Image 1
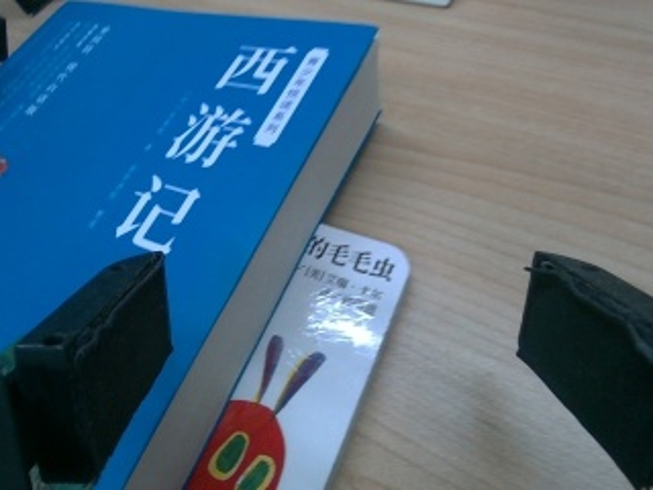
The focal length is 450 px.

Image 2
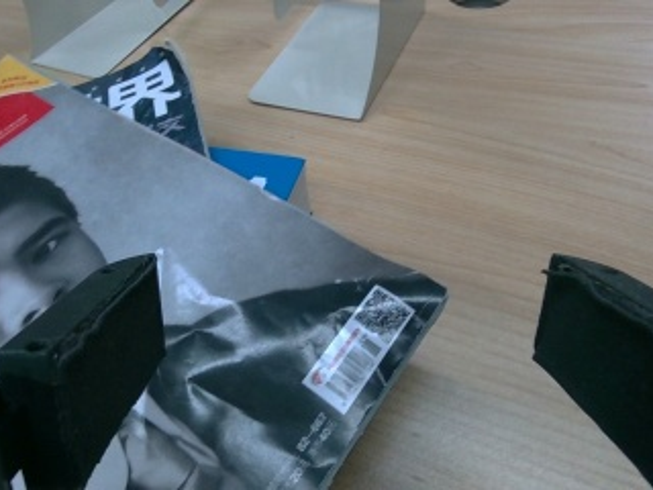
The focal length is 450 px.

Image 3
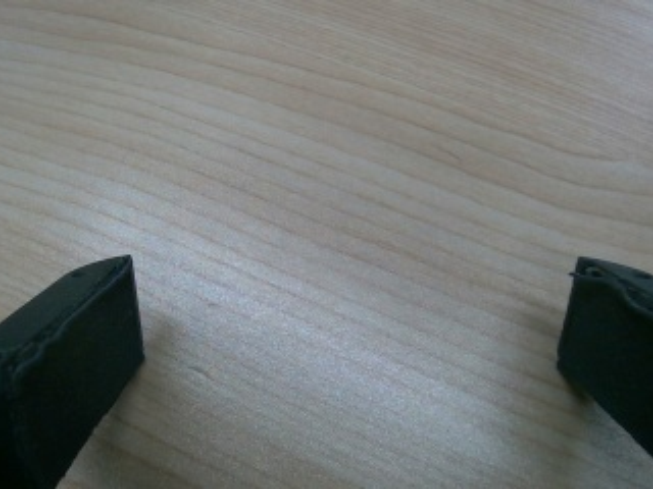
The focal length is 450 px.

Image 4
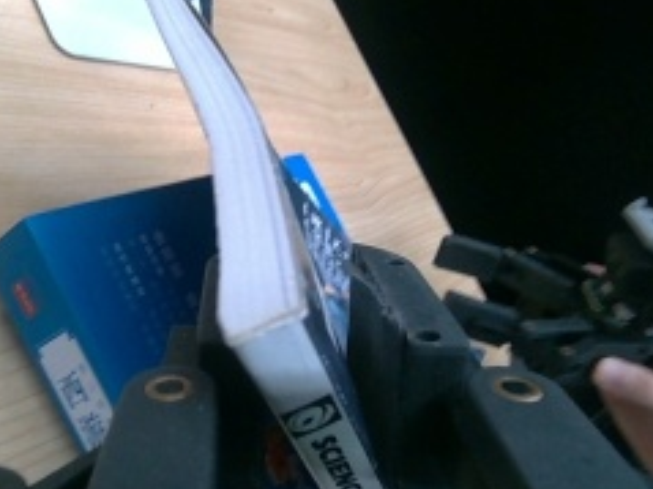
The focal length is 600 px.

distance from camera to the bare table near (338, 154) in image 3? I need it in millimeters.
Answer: Maybe 121 mm.
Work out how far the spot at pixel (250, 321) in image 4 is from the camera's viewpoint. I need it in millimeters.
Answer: Depth: 64 mm.
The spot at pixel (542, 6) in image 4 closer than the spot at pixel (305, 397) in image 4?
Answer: No
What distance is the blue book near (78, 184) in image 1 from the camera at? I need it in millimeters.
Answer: Roughly 148 mm from the viewpoint.
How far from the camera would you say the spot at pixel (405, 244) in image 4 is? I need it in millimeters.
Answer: Somewhere near 485 mm.
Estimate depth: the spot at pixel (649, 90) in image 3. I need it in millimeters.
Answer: Close to 134 mm.
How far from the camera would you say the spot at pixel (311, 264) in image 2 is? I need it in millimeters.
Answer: The depth is 150 mm.
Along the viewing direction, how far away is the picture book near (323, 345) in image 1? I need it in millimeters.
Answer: About 141 mm from the camera.
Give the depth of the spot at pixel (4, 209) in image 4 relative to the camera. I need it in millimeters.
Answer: It's roughly 205 mm from the lens.
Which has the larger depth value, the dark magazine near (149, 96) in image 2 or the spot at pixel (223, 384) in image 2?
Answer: That's the dark magazine near (149, 96) in image 2.
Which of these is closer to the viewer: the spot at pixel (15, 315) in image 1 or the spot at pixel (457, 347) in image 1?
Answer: I'd say the spot at pixel (15, 315) in image 1.
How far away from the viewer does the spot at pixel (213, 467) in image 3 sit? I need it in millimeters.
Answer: The spot at pixel (213, 467) in image 3 sits about 86 mm away.
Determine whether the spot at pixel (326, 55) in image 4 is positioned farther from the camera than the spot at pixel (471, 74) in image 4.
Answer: No
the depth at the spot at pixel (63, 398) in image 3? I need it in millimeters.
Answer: It's 62 mm away.
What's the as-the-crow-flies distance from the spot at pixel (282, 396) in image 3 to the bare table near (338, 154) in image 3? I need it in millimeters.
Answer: I get 65 mm.
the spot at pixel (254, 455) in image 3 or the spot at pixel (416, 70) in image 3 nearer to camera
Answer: The spot at pixel (254, 455) in image 3.
